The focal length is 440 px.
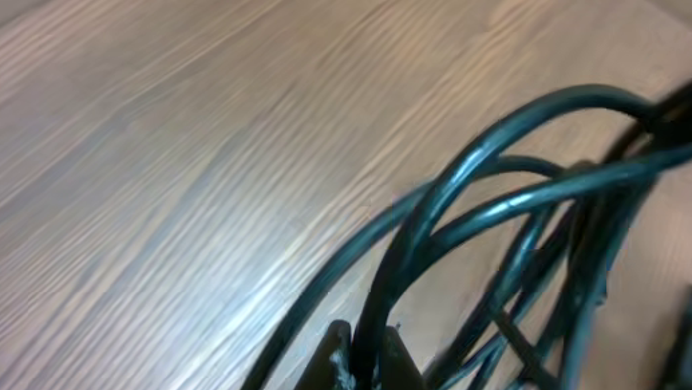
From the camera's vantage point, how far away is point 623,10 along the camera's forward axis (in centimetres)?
61.7

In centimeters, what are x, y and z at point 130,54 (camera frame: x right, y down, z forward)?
(-22.5, -14.8, 46.7)

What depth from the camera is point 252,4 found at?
516 mm

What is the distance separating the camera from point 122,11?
485 millimetres

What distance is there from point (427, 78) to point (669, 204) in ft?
1.08

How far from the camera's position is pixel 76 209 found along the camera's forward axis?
1.310 feet

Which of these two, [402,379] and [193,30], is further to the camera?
[193,30]

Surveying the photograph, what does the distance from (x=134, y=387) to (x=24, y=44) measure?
0.35m

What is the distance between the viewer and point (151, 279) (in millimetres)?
386

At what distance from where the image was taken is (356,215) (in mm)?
435

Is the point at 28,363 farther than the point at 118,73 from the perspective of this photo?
No

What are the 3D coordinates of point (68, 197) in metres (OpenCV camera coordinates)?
(-0.247, 0.002, 0.402)

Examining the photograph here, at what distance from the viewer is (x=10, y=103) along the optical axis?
428mm

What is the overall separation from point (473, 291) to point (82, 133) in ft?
1.33

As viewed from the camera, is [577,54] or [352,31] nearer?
[352,31]

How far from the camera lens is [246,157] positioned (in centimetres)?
44.2

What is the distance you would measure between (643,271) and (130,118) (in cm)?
56.2
